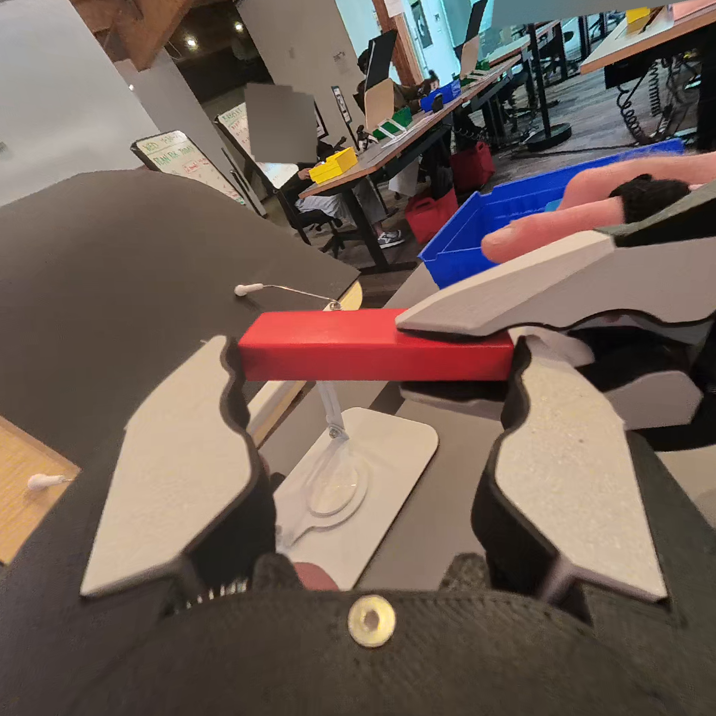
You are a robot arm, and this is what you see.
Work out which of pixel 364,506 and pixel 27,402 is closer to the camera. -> pixel 27,402
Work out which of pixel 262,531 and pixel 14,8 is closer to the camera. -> pixel 262,531
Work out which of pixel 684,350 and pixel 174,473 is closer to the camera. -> pixel 174,473
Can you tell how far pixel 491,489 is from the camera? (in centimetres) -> 7.0
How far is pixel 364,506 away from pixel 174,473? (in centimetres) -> 33.1
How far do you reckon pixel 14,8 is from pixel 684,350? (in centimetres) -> 525.8
